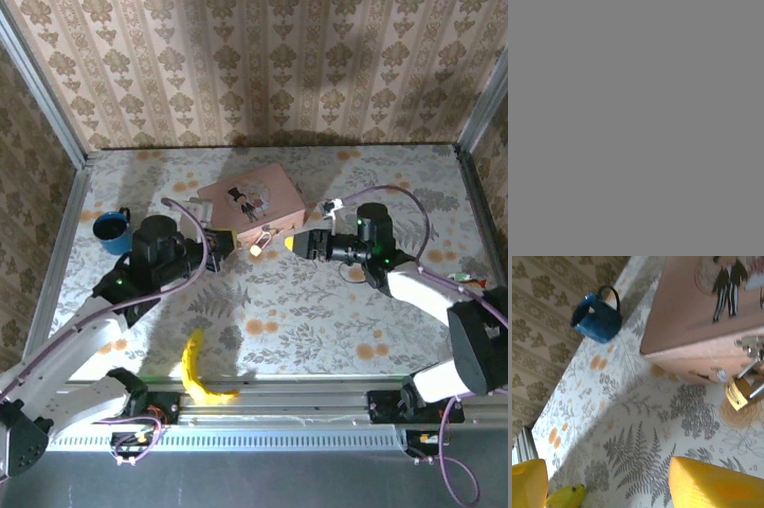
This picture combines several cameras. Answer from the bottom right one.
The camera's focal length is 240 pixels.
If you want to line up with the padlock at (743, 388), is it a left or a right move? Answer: right
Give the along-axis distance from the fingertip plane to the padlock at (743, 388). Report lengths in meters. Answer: about 0.130m
